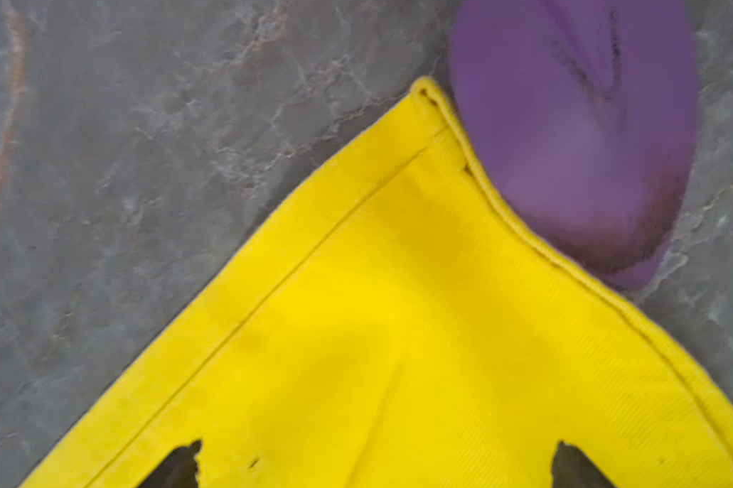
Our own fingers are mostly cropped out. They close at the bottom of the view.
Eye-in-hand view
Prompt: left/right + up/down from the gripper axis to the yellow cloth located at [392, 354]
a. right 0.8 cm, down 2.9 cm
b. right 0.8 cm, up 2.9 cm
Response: a

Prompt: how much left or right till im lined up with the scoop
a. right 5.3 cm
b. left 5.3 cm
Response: a

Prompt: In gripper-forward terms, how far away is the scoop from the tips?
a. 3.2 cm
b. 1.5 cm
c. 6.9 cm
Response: c

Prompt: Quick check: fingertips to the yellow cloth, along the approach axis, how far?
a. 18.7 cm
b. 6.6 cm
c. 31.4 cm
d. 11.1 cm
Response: b

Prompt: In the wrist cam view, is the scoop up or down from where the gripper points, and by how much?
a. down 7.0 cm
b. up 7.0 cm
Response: b

